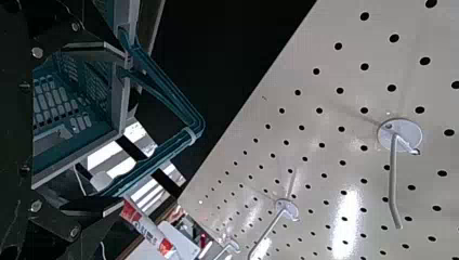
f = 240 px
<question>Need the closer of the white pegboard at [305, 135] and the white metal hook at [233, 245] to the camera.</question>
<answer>The white pegboard</answer>
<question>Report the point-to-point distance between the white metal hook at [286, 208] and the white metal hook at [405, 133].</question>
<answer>~7.0in</answer>
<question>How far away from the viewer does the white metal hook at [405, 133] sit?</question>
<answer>~8.2in</answer>
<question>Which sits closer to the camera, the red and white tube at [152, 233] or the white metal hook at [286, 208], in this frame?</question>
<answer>The white metal hook</answer>
